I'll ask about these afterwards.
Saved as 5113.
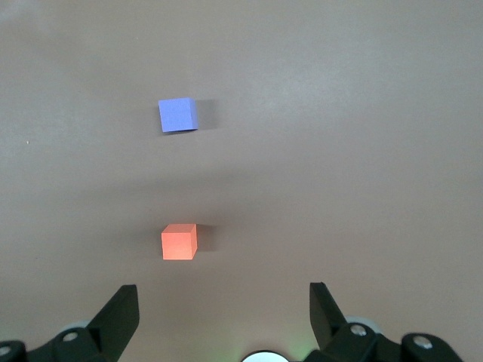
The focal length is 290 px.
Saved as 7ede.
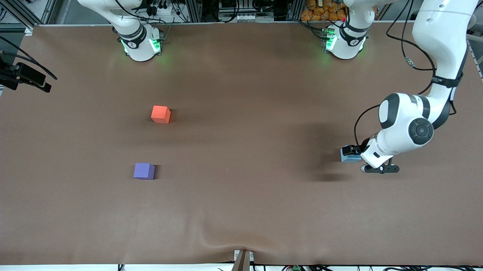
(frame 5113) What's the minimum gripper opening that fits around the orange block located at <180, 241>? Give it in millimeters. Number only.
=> 77
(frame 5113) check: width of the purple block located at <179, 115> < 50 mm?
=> nope
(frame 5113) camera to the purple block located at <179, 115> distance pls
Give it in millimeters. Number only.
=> 565
